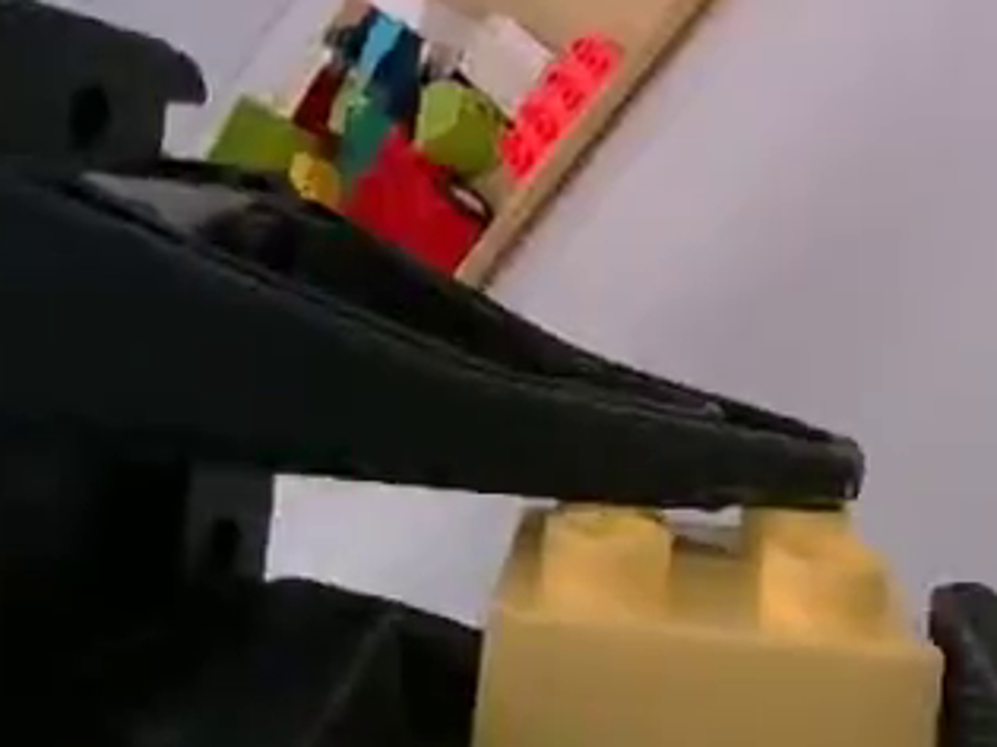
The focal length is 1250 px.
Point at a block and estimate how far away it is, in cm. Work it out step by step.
Location: (707, 710)
Edges: (482, 685), (936, 727)
Apparent size = sqrt((936 - 482)^2 + (727 - 685)^2) = 456 px
Physical size: about 3.2 cm
Depth = focal length * physical size / apparent size = 1250 * 3.2 / 456 = 8.8 cm
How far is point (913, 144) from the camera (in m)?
0.367
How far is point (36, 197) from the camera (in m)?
0.096
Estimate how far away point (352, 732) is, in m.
0.081
